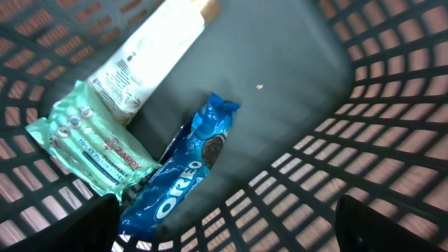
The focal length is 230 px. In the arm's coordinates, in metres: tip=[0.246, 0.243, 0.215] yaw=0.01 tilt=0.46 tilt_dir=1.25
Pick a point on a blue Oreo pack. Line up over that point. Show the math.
Blue Oreo pack: pixel (184, 171)
Where the gripper would land: (200, 152)
Error right in the image ≈ -0.018 m
Error up in the image ≈ -0.022 m
Image right, in the arm's axes = (cos(yaw), sin(yaw)) = (cos(0.01), sin(0.01)) = (1.000, 0.010)
Image up, in the arm's axes = (-sin(yaw), cos(yaw)) = (-0.010, 1.000)
Move = error right × image right + error up × image up = -0.018 × (1.000, 0.010) + (-0.022) × (-0.010, 1.000) = (-0.018, -0.022) m
New position = tip + move = (0.246, 0.243) + (-0.018, -0.022) = (0.228, 0.221) m
Distance to move = √((-0.018)² + (-0.022)²) = 0.028 m
Lined up already (within 0.02 m)? 0.028 ≥ 0.02, so no
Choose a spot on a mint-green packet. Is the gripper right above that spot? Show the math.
Mint-green packet: pixel (80, 135)
Where the gripper would land: (200, 152)
Error right in the image ≈ -0.124 m
Error up in the image ≈ 0.020 m
Image right, in the arm's axes = (cos(yaw), sin(yaw)) = (cos(0.01), sin(0.01)) = (1.000, 0.010)
Image up, in the arm's axes = (-sin(yaw), cos(yaw)) = (-0.010, 1.000)
Move = error right × image right + error up × image up = -0.124 × (1.000, 0.010) + 0.020 × (-0.010, 1.000) = (-0.124, 0.019) m
New position = tip + move = (0.246, 0.243) + (-0.124, 0.019) = (0.122, 0.262) m
Distance to move = √((-0.124)² + 0.019²) = 0.125 m
Lined up (within 0.02 m)? 0.125 ≥ 0.02, so no
